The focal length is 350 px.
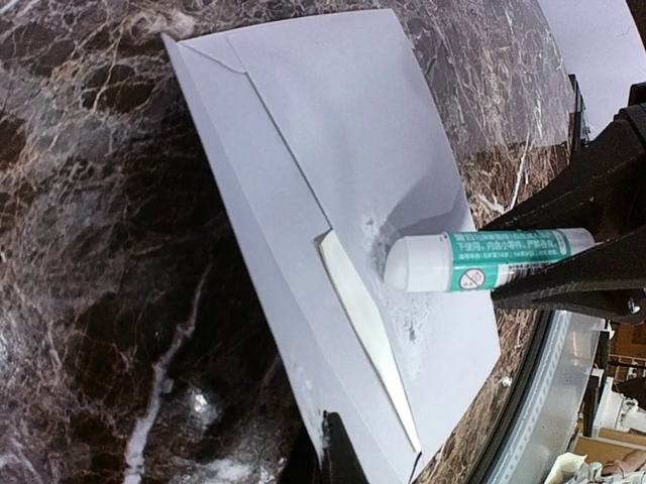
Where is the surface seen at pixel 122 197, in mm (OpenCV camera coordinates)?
(-48, -12, 78)

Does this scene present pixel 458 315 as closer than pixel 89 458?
No

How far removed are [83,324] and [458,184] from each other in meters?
0.17

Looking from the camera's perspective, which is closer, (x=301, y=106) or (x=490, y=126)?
(x=301, y=106)

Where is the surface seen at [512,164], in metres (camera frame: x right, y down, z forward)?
(0.141, -0.056, 0.215)

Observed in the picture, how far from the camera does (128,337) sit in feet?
0.26

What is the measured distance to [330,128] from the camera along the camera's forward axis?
0.379 ft

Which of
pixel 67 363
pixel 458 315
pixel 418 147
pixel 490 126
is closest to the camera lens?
pixel 67 363

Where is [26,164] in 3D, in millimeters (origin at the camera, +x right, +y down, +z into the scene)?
(-70, -19, 62)

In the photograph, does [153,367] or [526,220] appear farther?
[526,220]

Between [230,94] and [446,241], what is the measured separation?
0.09m

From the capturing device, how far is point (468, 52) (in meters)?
0.18

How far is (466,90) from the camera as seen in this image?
17.8 cm

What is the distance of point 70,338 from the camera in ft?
0.23

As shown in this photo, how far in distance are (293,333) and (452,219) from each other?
0.330ft

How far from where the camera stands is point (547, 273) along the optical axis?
10.1 cm

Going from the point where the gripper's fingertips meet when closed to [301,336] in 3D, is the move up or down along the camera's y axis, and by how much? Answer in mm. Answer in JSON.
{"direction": "up", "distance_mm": 24}

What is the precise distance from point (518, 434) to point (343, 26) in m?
0.34

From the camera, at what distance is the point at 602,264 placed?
8.8 cm

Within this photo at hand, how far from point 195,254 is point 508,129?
228 mm

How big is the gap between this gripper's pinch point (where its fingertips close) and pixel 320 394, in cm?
2.0

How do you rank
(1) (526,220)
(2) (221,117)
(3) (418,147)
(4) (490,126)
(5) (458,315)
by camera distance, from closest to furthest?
(2) (221,117) < (1) (526,220) < (3) (418,147) < (5) (458,315) < (4) (490,126)

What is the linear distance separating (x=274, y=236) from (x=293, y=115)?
40 mm

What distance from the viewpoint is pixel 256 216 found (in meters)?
0.10

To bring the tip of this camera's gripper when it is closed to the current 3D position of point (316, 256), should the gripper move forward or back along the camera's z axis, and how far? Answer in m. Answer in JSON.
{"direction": "forward", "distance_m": 0.019}

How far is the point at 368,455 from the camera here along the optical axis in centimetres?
13.0

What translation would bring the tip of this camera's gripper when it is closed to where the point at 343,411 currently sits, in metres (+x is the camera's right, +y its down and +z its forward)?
(0.008, 0.009, 0.027)
